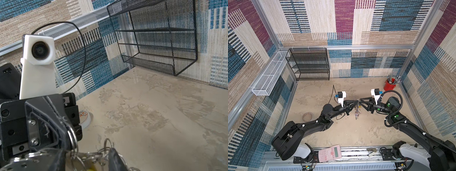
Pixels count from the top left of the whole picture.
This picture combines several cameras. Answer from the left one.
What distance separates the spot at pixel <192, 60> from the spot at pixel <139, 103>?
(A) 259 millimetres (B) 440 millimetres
(A)
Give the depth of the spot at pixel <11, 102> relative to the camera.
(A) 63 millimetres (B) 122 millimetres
(B)
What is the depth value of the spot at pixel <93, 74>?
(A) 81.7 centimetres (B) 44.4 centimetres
(A)
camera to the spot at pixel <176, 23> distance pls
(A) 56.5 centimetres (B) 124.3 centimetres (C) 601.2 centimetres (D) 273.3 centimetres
(A)
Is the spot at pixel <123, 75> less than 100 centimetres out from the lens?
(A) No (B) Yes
(B)
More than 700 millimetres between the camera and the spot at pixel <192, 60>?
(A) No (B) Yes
(A)
